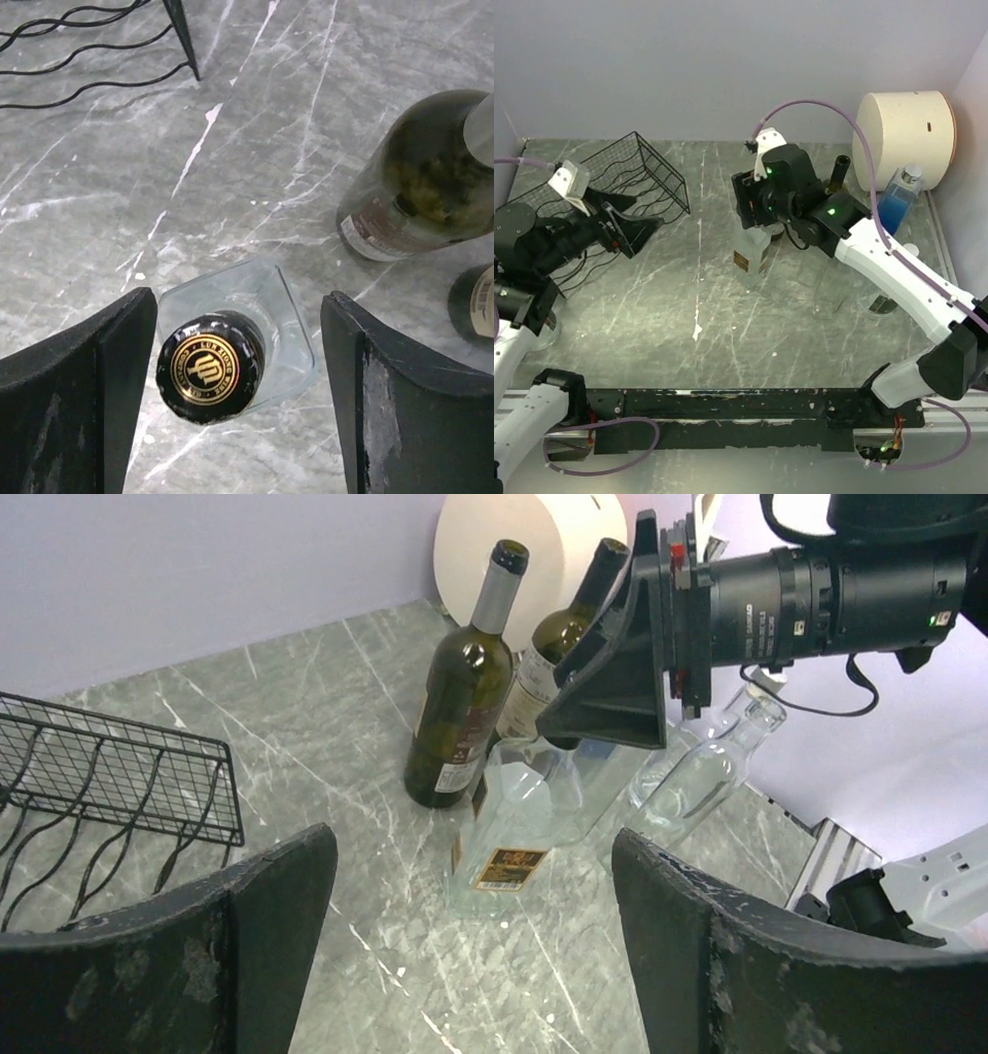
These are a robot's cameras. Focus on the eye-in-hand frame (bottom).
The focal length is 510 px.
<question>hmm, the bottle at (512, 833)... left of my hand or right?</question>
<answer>right</answer>
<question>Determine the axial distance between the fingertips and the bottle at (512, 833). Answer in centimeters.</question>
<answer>12.8</answer>
